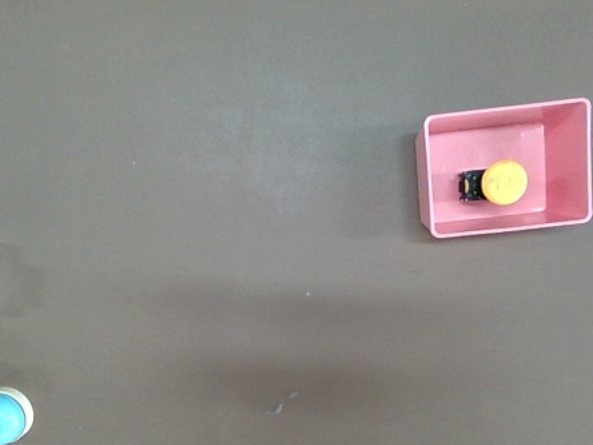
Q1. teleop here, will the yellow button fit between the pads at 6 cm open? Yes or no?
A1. Yes

